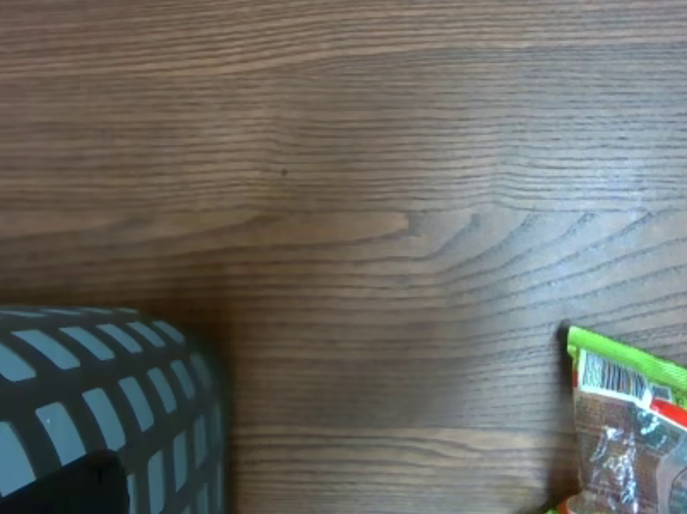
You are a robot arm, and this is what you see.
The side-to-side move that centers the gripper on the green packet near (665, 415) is 12.6 centimetres right.
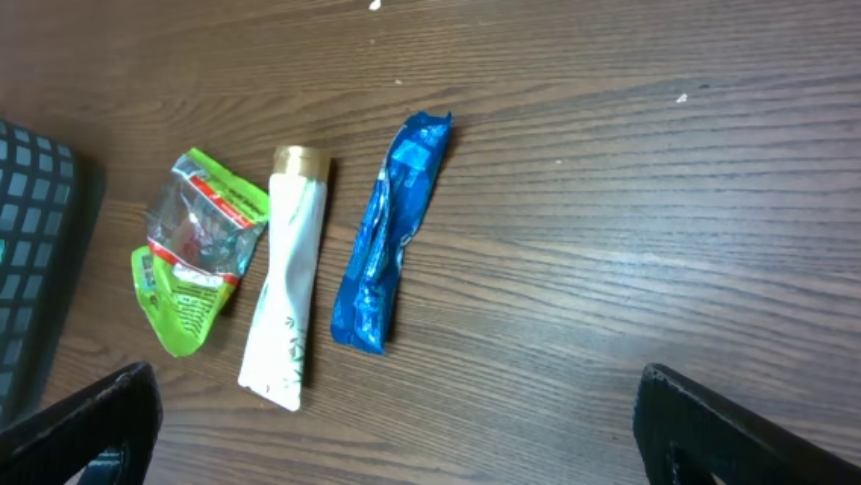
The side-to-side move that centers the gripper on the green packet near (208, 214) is 17.6 centimetres left.
